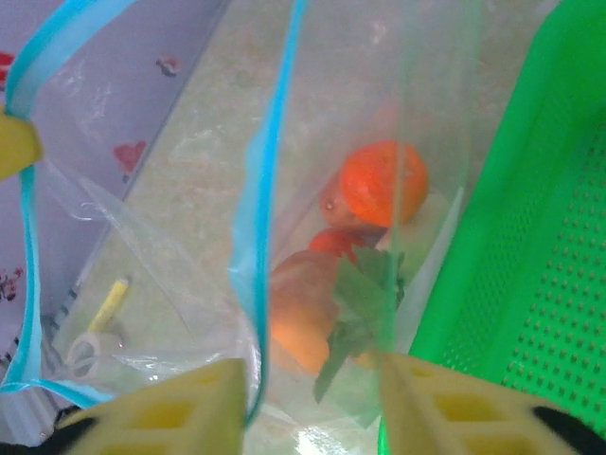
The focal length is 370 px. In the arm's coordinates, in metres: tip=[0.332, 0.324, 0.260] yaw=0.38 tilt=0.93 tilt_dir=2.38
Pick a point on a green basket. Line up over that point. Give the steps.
Green basket: pixel (514, 318)
Spot straight below the gripper: (462, 371)
Gap right in the image ≈ 0.045 m
Gap up in the image ≈ 0.036 m
Image right, in the arm's axes = (cos(yaw), sin(yaw)) = (cos(0.38), sin(0.38)) = (0.929, 0.371)
Image up, in the arm's axes = (-sin(yaw), cos(yaw)) = (-0.371, 0.929)
Move = gap right × image right + gap up × image up = 0.045 × (0.929, 0.371) + 0.036 × (-0.371, 0.929) = (0.028, 0.050) m
Target = tip + move = (0.332, 0.324) + (0.028, 0.050) = (0.360, 0.374) m
Distance to move = √(0.028² + 0.050²) = 0.057 m
Lined up before the move (within 0.02 m)? 0.057 ≥ 0.02, so no
